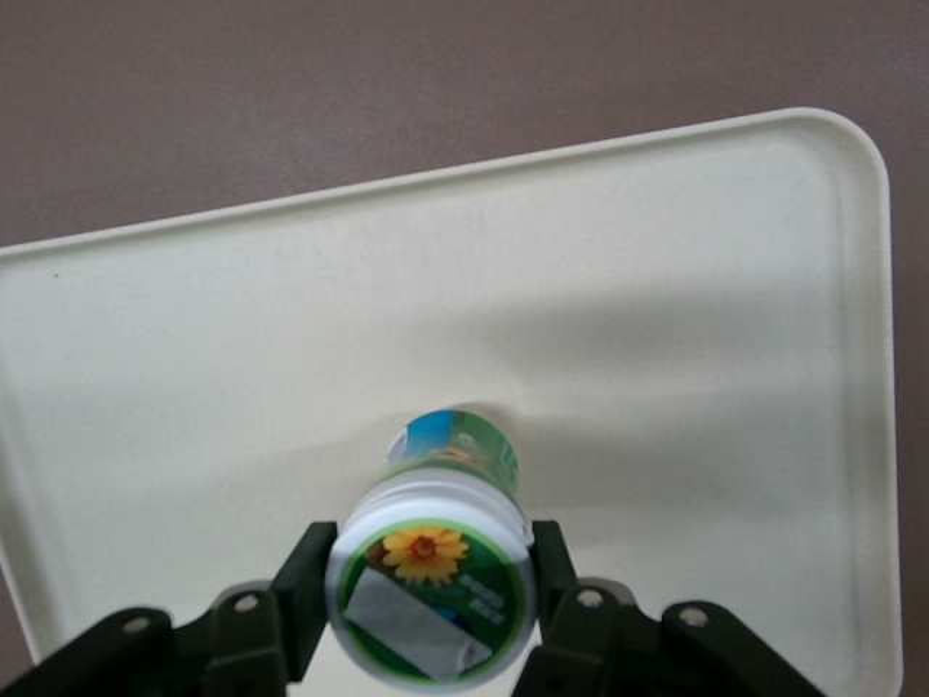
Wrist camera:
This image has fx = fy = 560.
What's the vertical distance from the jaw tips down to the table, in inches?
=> about 3.5 in
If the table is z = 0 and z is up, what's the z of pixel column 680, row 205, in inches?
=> about 0.0 in
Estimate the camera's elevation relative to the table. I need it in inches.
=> about 9.1 in
